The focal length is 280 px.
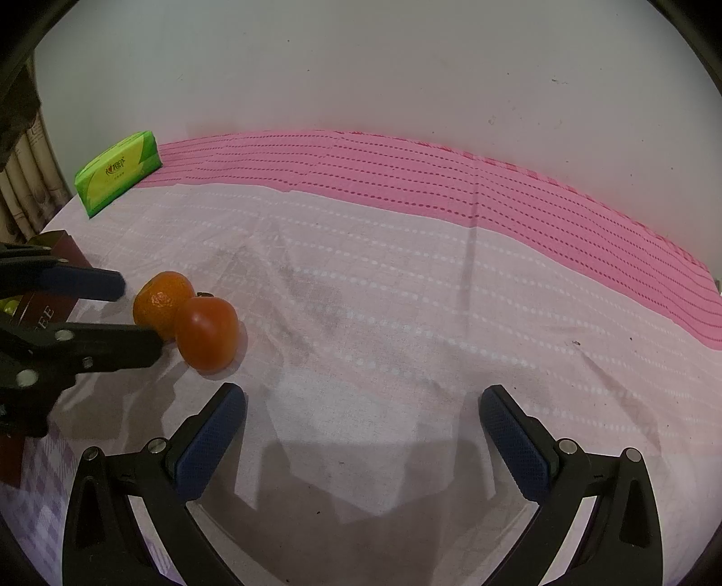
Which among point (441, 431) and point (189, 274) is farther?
point (189, 274)

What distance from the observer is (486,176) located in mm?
231

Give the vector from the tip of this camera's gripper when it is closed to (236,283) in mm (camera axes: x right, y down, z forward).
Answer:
(-74, -49, 21)

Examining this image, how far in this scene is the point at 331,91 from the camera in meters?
0.255

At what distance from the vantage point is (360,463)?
0.097 metres

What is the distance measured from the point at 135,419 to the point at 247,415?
67 millimetres

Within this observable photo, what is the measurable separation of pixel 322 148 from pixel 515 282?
231mm

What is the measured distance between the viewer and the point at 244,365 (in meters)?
0.121

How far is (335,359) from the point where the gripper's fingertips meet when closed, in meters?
0.019

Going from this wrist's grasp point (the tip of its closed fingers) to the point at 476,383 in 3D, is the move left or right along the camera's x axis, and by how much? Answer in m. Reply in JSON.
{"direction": "right", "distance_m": 0.050}

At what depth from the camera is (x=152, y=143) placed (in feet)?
0.822

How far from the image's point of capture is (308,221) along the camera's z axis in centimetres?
18.4

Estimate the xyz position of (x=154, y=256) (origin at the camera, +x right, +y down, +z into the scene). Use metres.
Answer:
(-0.158, -0.038, 0.167)

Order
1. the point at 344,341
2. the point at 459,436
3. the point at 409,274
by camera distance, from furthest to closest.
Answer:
the point at 409,274 → the point at 344,341 → the point at 459,436

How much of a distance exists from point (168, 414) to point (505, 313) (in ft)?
0.590

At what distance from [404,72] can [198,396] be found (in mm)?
334

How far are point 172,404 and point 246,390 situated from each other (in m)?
0.042

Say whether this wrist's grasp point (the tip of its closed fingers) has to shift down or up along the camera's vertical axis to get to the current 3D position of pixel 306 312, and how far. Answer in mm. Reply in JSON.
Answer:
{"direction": "up", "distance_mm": 33}

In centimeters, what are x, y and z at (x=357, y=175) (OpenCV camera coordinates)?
(-0.5, -11.3, 22.3)

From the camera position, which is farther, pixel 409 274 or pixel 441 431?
pixel 409 274

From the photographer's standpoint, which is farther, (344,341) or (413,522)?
(344,341)

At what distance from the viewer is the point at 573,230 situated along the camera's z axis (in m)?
0.191

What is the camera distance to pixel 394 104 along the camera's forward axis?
251mm

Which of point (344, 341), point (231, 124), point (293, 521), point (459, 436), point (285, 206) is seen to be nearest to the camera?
point (293, 521)

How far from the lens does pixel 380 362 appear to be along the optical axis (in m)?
0.122

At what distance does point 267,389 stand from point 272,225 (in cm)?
11.7

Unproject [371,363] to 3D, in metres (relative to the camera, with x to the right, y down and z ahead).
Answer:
(0.004, 0.026, 0.122)
